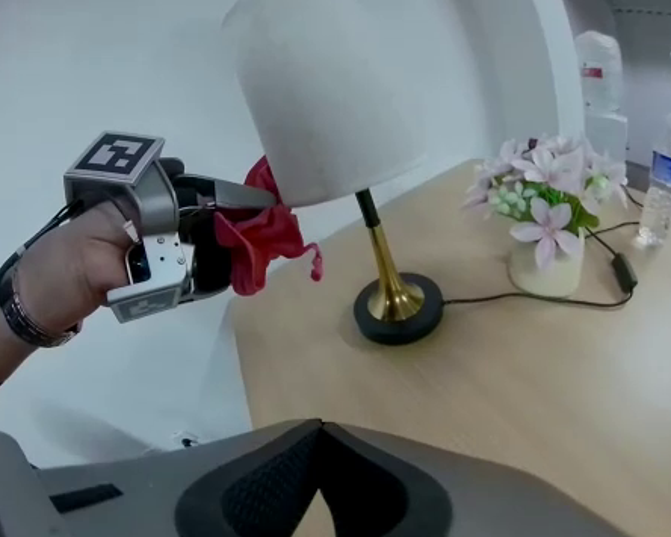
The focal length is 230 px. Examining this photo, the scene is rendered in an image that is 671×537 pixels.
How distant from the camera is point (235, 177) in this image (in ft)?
1.698

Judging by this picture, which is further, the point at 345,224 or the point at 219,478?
the point at 345,224

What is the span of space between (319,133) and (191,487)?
198 millimetres

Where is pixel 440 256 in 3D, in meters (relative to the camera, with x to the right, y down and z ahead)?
(0.195, -0.026, 0.409)

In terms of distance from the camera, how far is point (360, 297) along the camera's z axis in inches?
14.13

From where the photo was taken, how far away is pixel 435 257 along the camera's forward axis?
41.0 centimetres

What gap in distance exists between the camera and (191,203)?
6.51 inches

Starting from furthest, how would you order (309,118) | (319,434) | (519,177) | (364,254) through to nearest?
(364,254), (519,177), (309,118), (319,434)

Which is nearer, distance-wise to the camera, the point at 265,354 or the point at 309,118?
the point at 309,118

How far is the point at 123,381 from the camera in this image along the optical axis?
0.495 metres

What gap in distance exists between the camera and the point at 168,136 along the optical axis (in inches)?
16.58

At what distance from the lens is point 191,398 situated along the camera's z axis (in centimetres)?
61.7

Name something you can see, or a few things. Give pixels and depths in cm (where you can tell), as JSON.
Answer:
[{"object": "cloth", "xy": [263, 241], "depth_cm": 19.0}, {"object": "black cord", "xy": [529, 294]}]

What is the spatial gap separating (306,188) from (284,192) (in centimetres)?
2.5

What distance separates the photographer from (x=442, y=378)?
0.227 m

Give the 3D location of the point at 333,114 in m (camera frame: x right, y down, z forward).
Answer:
(-0.001, -0.109, 0.149)

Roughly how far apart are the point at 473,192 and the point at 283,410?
0.394 m

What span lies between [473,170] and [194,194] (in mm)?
858
